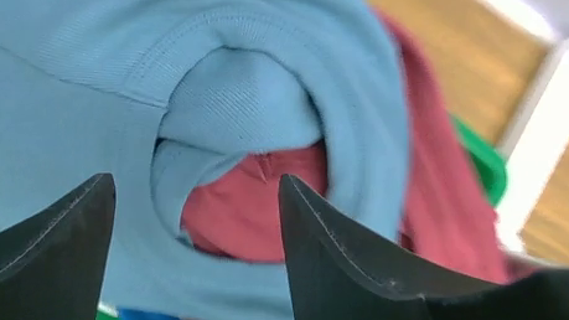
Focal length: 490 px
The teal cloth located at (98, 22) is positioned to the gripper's left.
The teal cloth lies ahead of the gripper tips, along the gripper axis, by nine centimetres.
